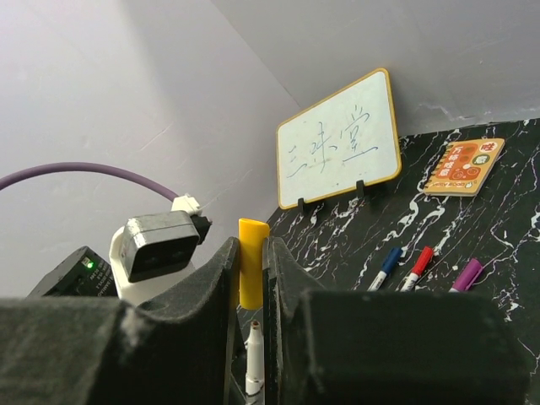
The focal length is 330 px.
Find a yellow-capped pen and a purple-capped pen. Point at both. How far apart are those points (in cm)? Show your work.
Yellow-capped pen: at (254, 232), depth ≈ 14.2 cm
Purple-capped pen: at (471, 272), depth ≈ 35.6 cm
Gap across the image ≈ 23.2 cm
Depth gap = 35.6 − 14.2 = 21.4 cm
Straight-line distance = √(gap across the image² + depth gap²) = √(23.2² + 21.4²) = 31.6 cm
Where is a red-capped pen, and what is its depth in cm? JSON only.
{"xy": [426, 255], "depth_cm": 41.1}
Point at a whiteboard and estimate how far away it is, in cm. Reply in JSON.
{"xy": [340, 143], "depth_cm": 64.4}
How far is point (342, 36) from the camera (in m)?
0.607
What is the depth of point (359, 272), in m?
0.486
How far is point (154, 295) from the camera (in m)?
0.221
